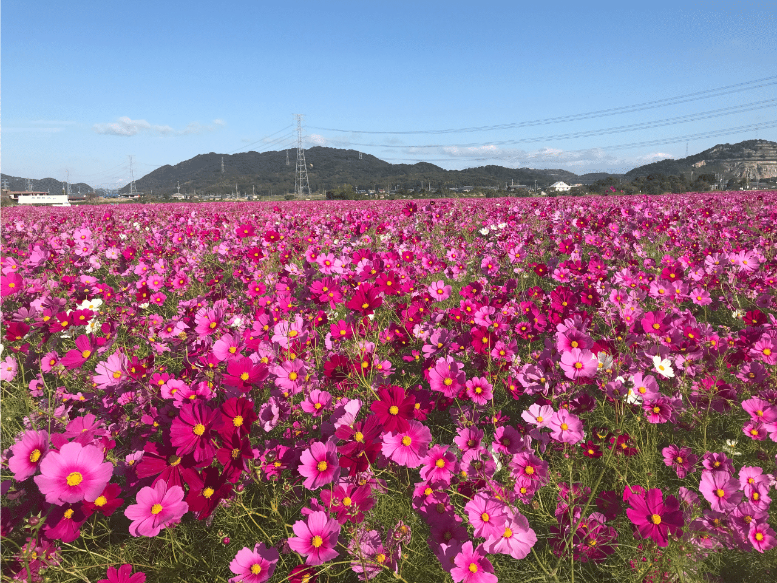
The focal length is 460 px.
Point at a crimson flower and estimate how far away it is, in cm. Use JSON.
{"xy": [655, 515], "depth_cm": 48.5}
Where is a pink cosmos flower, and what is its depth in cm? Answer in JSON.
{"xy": [73, 474], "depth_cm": 47.8}
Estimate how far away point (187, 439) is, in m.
0.481
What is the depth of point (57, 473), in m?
0.478
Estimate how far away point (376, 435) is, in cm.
48.4
